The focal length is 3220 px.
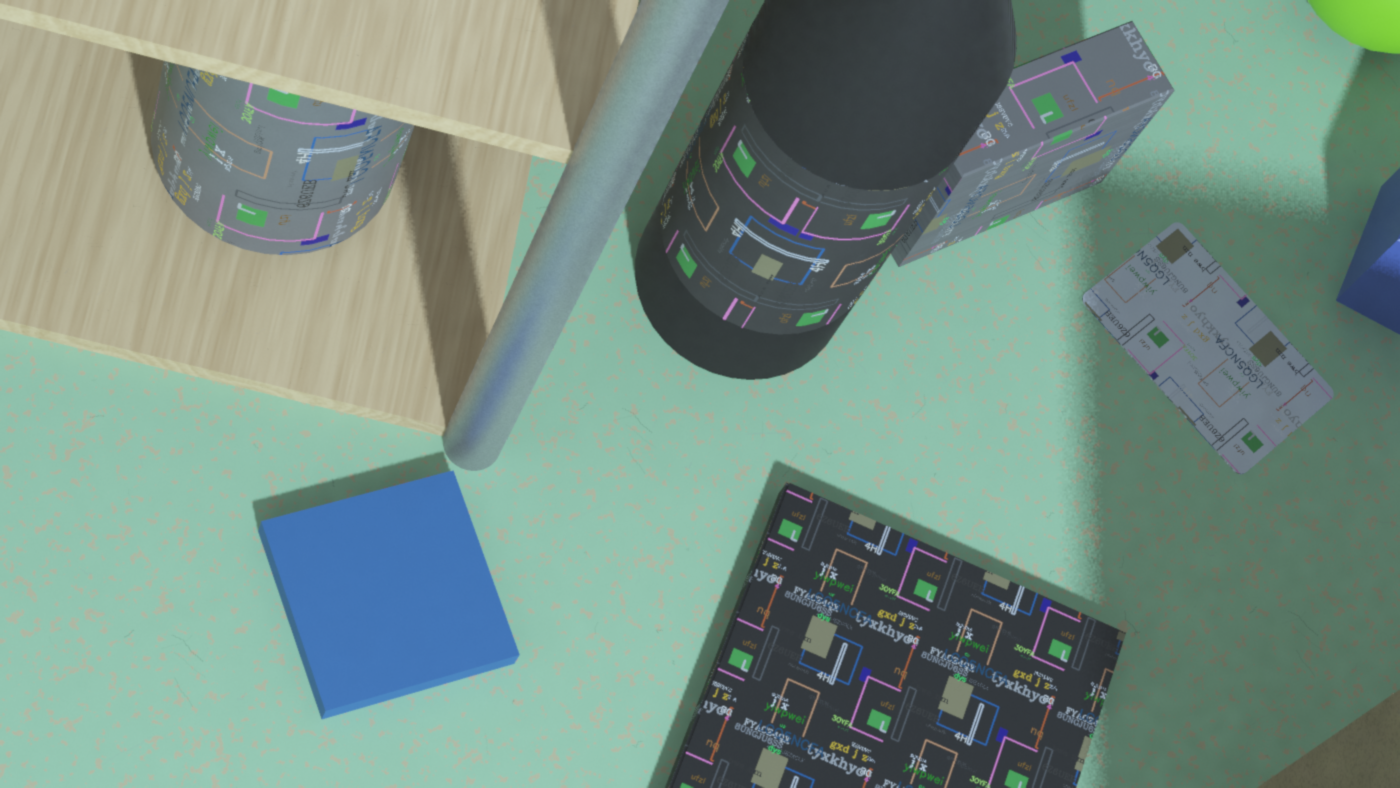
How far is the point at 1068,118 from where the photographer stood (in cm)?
109.9

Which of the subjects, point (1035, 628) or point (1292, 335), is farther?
point (1292, 335)

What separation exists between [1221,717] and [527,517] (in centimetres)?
25.0

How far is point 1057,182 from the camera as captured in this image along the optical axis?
1148 millimetres

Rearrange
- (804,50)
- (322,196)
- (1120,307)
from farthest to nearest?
(1120,307), (322,196), (804,50)

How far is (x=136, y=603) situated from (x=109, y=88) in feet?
0.59

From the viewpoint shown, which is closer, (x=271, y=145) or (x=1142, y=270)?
(x=271, y=145)

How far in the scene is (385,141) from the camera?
3.352 ft

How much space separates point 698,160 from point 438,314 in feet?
0.37

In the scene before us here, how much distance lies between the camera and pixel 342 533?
3.433 feet

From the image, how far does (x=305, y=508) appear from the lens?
1.06 meters

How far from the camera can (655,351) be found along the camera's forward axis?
43.70 inches

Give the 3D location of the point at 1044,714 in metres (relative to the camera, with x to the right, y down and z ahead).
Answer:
(0.116, 0.108, 1.080)

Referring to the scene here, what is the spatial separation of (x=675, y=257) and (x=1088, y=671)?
19.8cm

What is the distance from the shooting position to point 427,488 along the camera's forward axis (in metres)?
1.06

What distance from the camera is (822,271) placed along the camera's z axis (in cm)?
103.3

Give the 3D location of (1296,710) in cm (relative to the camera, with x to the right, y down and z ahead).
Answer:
(20.7, 11.0, 111.6)
